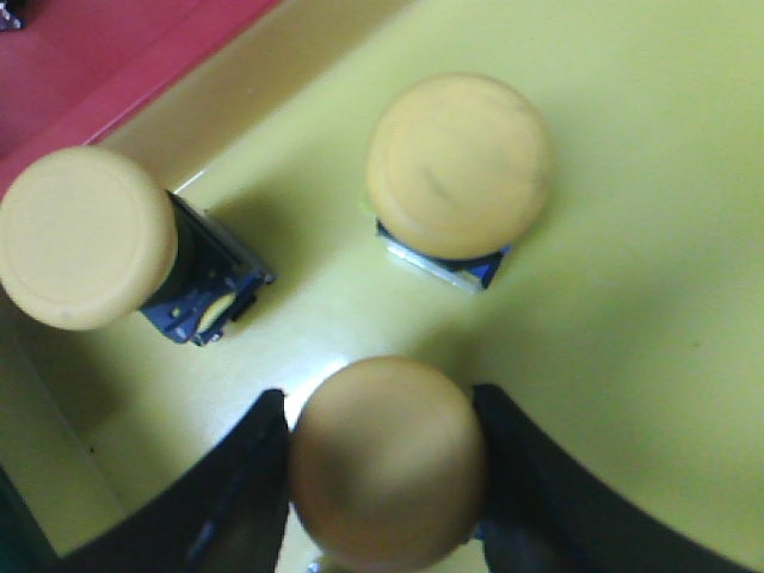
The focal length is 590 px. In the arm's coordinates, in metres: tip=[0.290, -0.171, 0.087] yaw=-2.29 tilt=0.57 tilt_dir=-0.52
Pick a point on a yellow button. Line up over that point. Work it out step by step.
Yellow button: at (388, 463)
Going straight down, the gripper lands at: (393, 434)
Gap right in the picture ≈ 0.001 m
Gap up in the picture ≈ -0.003 m
Picture right, in the arm's axes = (cos(yaw), sin(yaw)) = (cos(-2.29), sin(-2.29)) = (-0.659, -0.752)
Picture up, in the arm's axes = (-sin(yaw), cos(yaw)) = (0.752, -0.659)
Move = gap right * picture right + gap up * picture up = 0.001 * (-0.659, -0.752) + (-0.003) * (0.752, -0.659) = (-0.003, 0.001) m
Target = tip + move = (0.290, -0.171) + (-0.003, 0.001) = (0.287, -0.170) m
Length of the move = sqrt((-0.003)^2 + 0.001^2) = 0.003 m
Already lined up (within 0.02 m)? 0.003 < 0.02, so yes
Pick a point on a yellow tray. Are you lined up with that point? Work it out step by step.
Yellow tray: at (633, 310)
Going straight down, the gripper lands at: (393, 434)
Gap right in the picture ≈ 0.066 m
Gap up in the picture ≈ 0.031 m
Picture right, in the arm's axes = (cos(yaw), sin(yaw)) = (cos(-2.29), sin(-2.29)) = (-0.659, -0.752)
Picture up, in the arm's axes = (-sin(yaw), cos(yaw)) = (0.752, -0.659)
Move = gap right * picture right + gap up * picture up = 0.066 * (-0.659, -0.752) + 0.031 * (0.752, -0.659) = (-0.020, -0.070) m
Target = tip + move = (0.290, -0.171) + (-0.020, -0.070) = (0.270, -0.241) m
Length of the move = sqrt((-0.020)^2 + (-0.070)^2) = 0.073 m
Lined up (within 0.02 m)? 0.073 >= 0.02, so no
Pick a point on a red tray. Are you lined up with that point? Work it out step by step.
Red tray: at (109, 61)
Going straight down, the gripper lands at: (393, 434)
Gap right in the picture ≈ -0.106 m
Gap up in the picture ≈ 0.126 m
Picture right, in the arm's axes = (cos(yaw), sin(yaw)) = (cos(-2.29), sin(-2.29)) = (-0.659, -0.752)
Picture up, in the arm's axes = (-sin(yaw), cos(yaw)) = (0.752, -0.659)
Move = gap right * picture right + gap up * picture up = -0.106 * (-0.659, -0.752) + 0.126 * (0.752, -0.659) = (0.165, -0.003) m
Target = tip + move = (0.290, -0.171) + (0.165, -0.003) = (0.455, -0.174) m
Length of the move = sqrt(0.165^2 + (-0.003)^2) = 0.165 m
Lined up (within 0.02 m)? 0.165 >= 0.02, so no
